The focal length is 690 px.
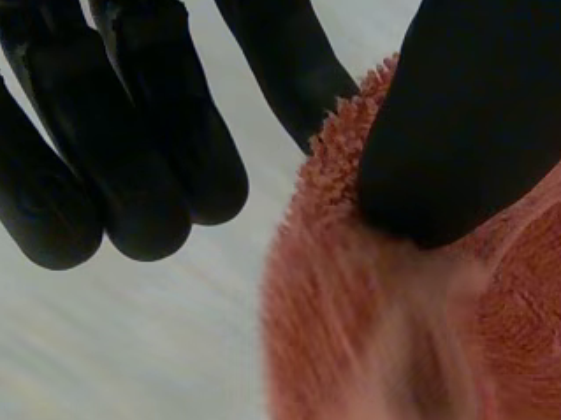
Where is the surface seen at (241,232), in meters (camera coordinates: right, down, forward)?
(-0.035, 0.021, 0.611)

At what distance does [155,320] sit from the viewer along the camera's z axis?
56.9 cm

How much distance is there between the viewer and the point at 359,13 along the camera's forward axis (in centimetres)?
66.0

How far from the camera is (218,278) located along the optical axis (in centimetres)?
59.8

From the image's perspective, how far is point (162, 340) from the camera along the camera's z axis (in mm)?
571

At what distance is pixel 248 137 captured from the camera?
24.35 inches

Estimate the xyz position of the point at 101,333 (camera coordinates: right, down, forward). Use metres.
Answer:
(-0.147, 0.101, 0.549)

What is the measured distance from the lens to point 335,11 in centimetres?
65.3

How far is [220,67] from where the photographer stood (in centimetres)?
61.0

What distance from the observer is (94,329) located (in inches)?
21.53

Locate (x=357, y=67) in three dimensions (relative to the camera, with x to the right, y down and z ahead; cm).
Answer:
(7.0, -13.1, 66.1)

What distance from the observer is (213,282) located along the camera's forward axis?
59.6 centimetres
